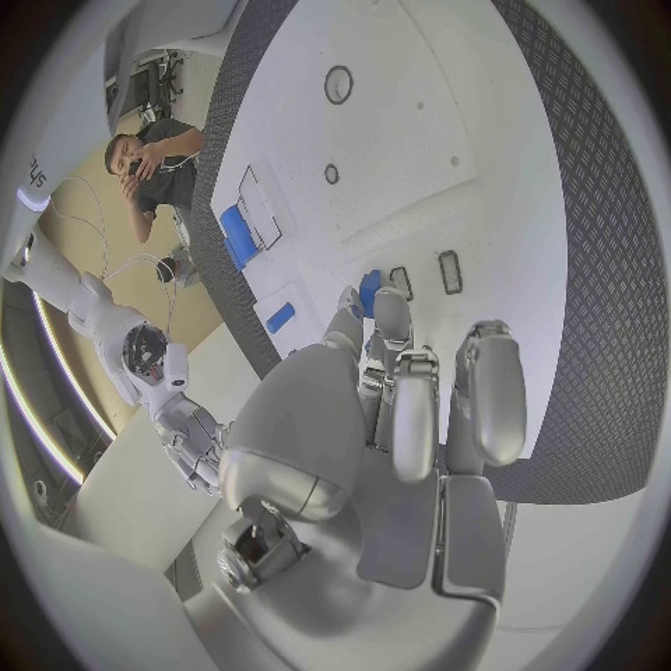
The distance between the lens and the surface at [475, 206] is 83 mm.
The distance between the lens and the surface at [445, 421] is 178 mm.
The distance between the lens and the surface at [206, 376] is 1082 mm.
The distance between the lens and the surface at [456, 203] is 89 mm.
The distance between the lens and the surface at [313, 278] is 200 mm.
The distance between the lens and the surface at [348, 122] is 94 mm.
